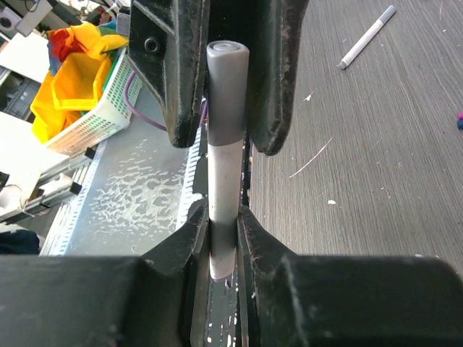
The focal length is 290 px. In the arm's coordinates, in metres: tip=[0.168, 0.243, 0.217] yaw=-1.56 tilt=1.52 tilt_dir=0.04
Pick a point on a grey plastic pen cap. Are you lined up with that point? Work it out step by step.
Grey plastic pen cap: at (228, 79)
Spot straight below the gripper: (328, 296)
Gap right in the image ≈ 0.044 m, after correcting for the viewing angle (in raw pixels, the point is left of the landing spot)
Gap up in the image ≈ -0.003 m
Image right, in the arm's axes = (cos(yaw), sin(yaw)) = (cos(-1.56), sin(-1.56)) = (0.011, -1.000)
Image up, in the arm's axes = (-sin(yaw), cos(yaw)) = (1.000, 0.011)
Move = gap right · image right + gap up · image up = 0.044 · (0.011, -1.000) + (-0.003) · (1.000, 0.011) = (-0.003, -0.044) m
New position = tip + move = (0.168, 0.243) + (-0.003, -0.044) = (0.165, 0.199) m
Length of the move = √((-0.003)² + (-0.044)²) = 0.044 m
Lined up (within 0.02 m)? 0.044 ≥ 0.02, so no
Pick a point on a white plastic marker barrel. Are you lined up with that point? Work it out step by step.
White plastic marker barrel: at (224, 177)
Spot straight below the gripper: (328, 296)
Gap right in the image ≈ 0.025 m, after correcting for the viewing angle (in raw pixels, the point is left of the landing spot)
Gap up in the image ≈ -0.012 m, after correcting for the viewing angle (in raw pixels, the point is above the landing spot)
Image right, in the arm's axes = (cos(yaw), sin(yaw)) = (cos(-1.56), sin(-1.56)) = (0.011, -1.000)
Image up, in the arm's axes = (-sin(yaw), cos(yaw)) = (1.000, 0.011)
Move = gap right · image right + gap up · image up = 0.025 · (0.011, -1.000) + (-0.012) · (1.000, 0.011) = (-0.012, -0.025) m
New position = tip + move = (0.168, 0.243) + (-0.012, -0.025) = (0.156, 0.218) m
Length of the move = √((-0.012)² + (-0.025)²) = 0.028 m
Lined up (within 0.02 m)? 0.028 ≥ 0.02, so no
